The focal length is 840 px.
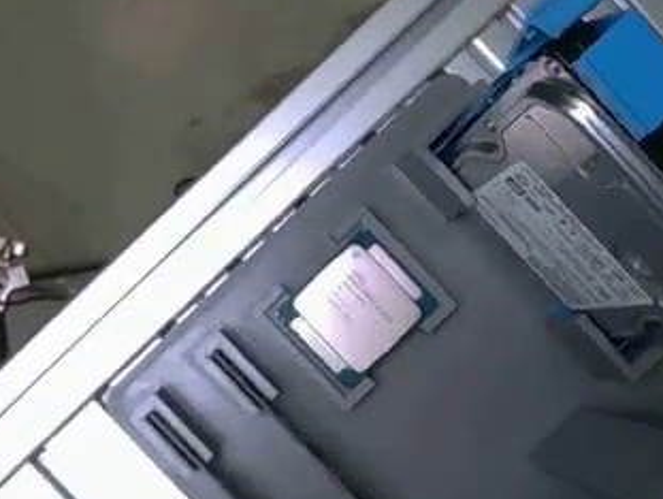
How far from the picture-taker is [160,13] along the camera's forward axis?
1262mm

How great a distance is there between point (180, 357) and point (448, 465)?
0.123 metres

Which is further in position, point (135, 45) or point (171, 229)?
point (135, 45)

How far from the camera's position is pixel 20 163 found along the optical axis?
1.217 metres

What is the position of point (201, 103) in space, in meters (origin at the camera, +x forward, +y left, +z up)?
(1.248, 0.191, 0.210)

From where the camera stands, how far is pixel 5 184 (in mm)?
1211

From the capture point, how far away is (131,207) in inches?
47.99

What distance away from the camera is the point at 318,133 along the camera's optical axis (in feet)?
1.225

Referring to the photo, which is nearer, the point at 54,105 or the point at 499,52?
the point at 499,52

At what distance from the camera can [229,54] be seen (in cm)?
126.0

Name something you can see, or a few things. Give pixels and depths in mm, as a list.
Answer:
- silver processor chip (357,310): 344 mm

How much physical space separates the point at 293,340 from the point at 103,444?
0.096 metres

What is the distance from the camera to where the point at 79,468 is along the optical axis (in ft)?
1.153

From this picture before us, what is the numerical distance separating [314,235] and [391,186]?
1.52 inches

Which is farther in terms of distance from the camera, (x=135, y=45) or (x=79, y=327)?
(x=135, y=45)

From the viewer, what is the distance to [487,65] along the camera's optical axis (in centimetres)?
38.3

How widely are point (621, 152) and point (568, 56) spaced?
0.028 meters

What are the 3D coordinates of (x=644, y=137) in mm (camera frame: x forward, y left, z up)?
(220, -78, 27)
